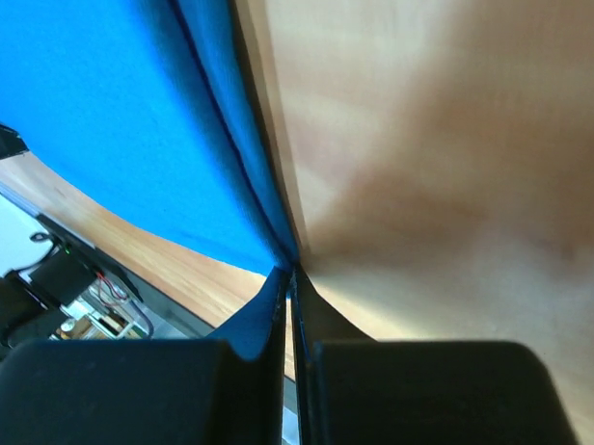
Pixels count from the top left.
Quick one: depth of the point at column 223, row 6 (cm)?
7.6 centimeters

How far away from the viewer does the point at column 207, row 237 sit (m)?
0.161 meters

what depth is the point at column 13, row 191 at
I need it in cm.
54.6 centimeters

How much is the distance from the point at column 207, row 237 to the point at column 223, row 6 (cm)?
10.2 centimeters

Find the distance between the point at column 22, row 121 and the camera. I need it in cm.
20.8 centimeters

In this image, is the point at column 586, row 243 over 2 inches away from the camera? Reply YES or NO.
YES

